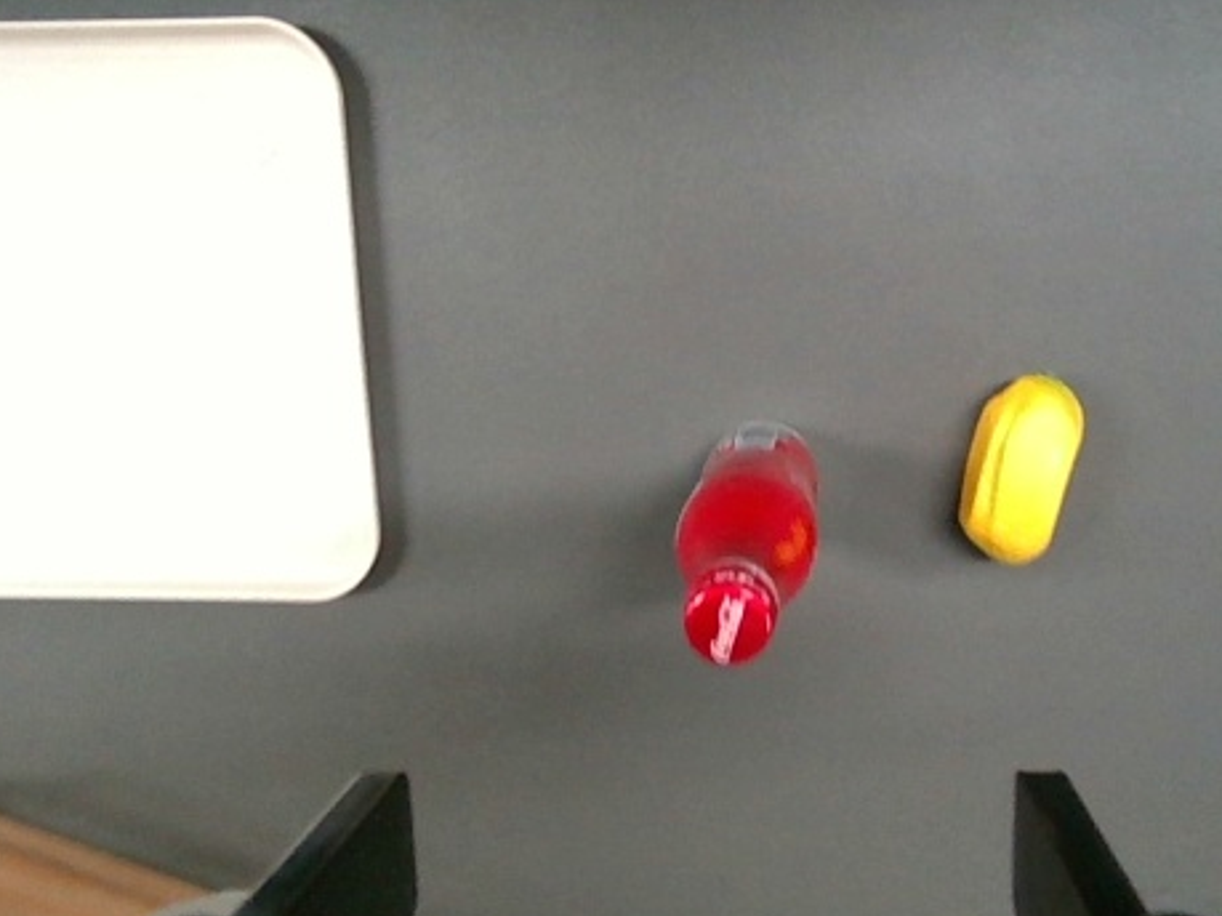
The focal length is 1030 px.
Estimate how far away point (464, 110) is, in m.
0.454
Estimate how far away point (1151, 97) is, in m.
0.443
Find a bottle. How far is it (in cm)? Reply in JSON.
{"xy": [749, 512], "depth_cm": 35.2}
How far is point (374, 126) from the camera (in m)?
0.457
